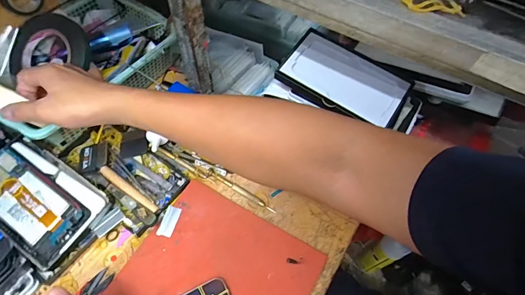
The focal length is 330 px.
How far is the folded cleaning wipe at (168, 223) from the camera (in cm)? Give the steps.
Opposite edges: (176, 207), (162, 236)
Actual span parallel to the image plane ≈ 4.1 cm
Span in the image = sqrt((176 - 162)^2 + (236 - 207)^2) = 32 px
Depth = focal length * actual span / span in the image = 330 * 4.1 / 32 = 42.3 cm
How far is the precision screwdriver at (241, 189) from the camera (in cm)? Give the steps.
Opposite edges: (208, 170), (276, 212)
Actual span parallel to the image plane ≈ 10.8 cm
Span in the image = sqrt((276 - 208)^2 + (212 - 170)^2) = 80 px
Depth = focal length * actual span / span in the image = 330 * 10.8 / 80 = 44.6 cm
